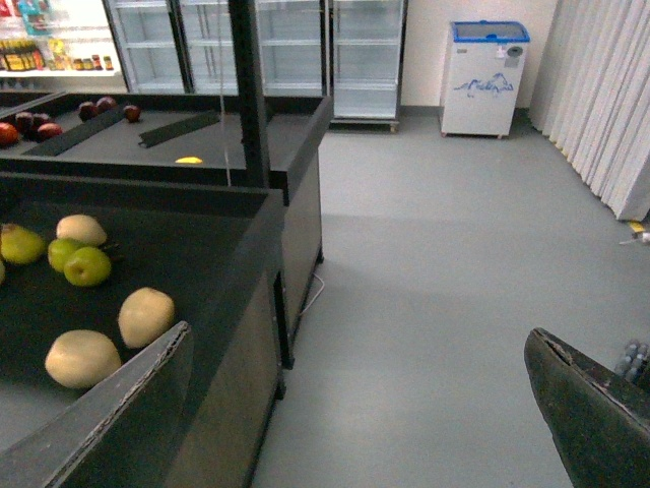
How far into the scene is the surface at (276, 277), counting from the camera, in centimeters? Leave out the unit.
110.3

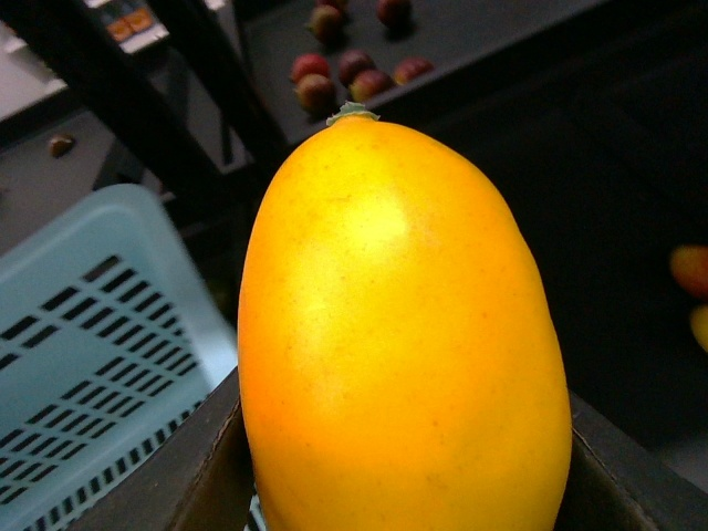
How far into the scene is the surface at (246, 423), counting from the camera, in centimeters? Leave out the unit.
7.2

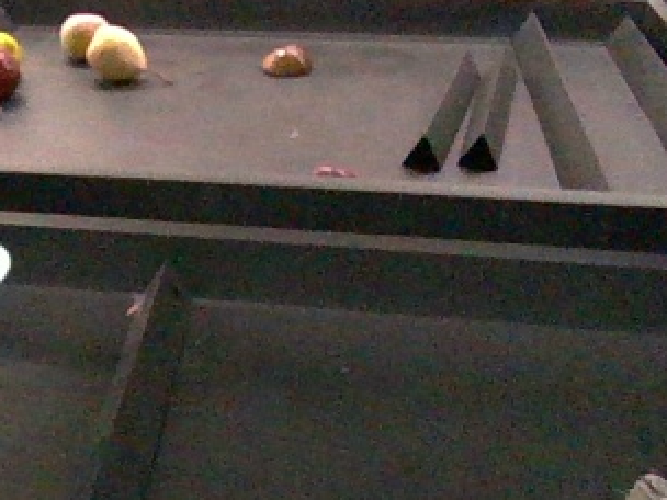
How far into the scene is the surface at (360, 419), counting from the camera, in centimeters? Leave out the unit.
72.4

